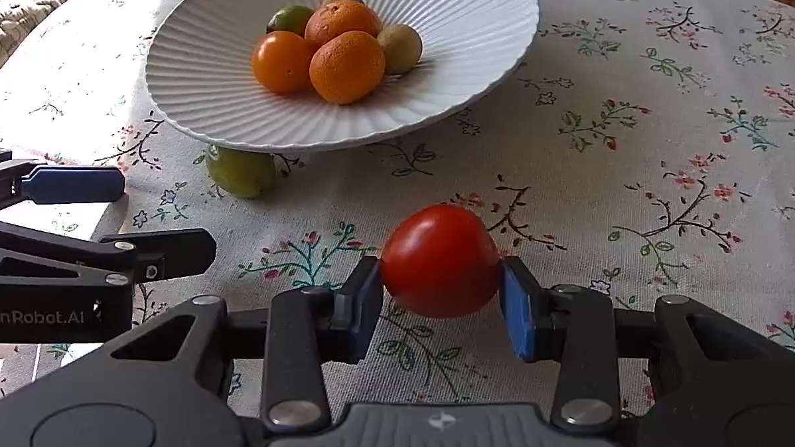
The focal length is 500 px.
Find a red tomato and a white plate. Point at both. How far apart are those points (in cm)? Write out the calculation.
Red tomato: at (442, 266), depth: about 12.6 cm
White plate: at (471, 6), depth: about 27.1 cm
Gap across the image: about 11.4 cm
Depth gap = 27.1 - 12.6 = 14.5 cm
Distance = sqrt(gap across the image^2 + depth gap^2) = sqrt(11.4^2 + 14.5^2) = 18.4 cm
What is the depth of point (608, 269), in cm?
18.0
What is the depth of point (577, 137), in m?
0.23
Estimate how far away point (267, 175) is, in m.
0.21
